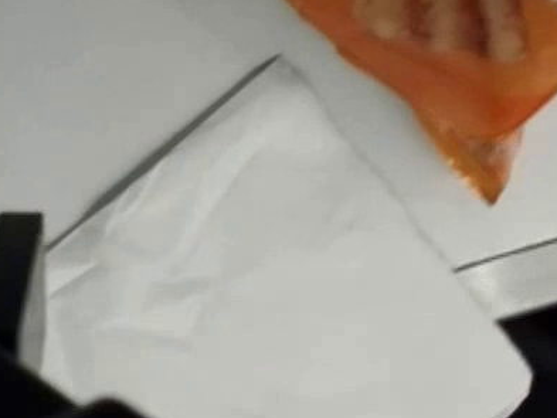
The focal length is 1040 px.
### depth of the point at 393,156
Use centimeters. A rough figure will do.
28 cm

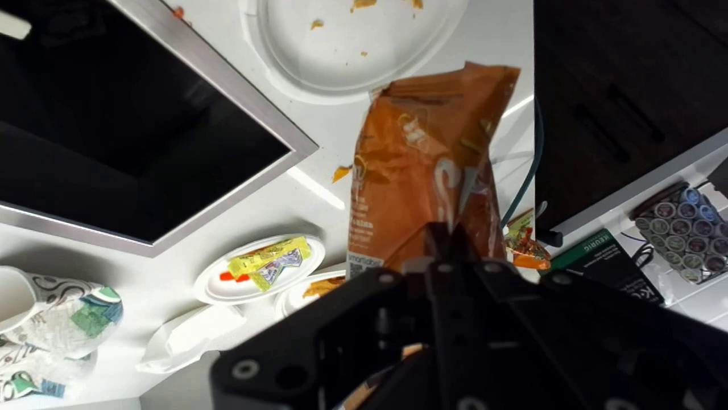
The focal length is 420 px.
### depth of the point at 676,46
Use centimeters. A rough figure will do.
115 cm

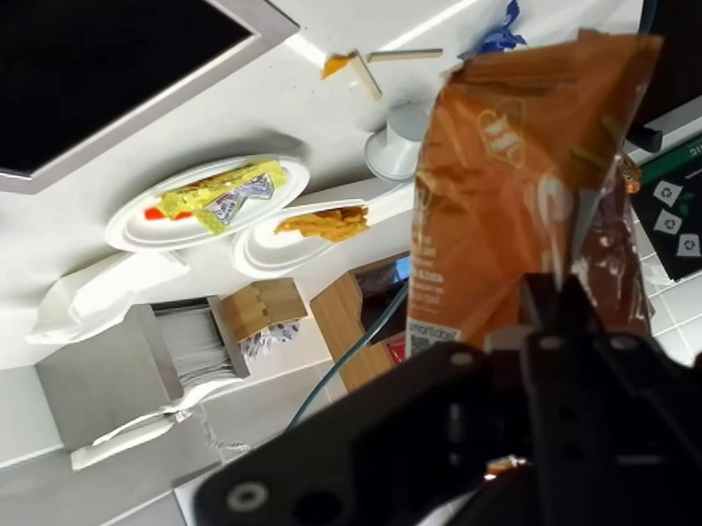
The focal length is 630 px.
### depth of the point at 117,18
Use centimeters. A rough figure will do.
28 cm

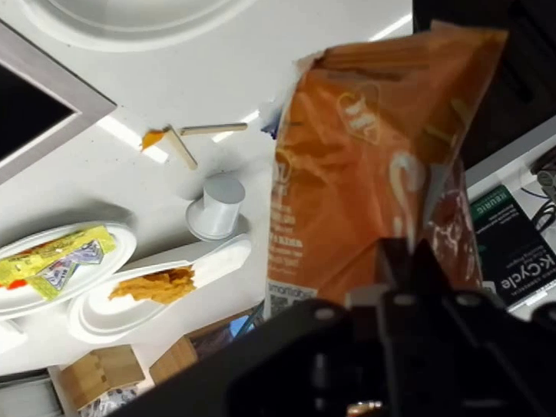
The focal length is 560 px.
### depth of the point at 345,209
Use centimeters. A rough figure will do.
17 cm

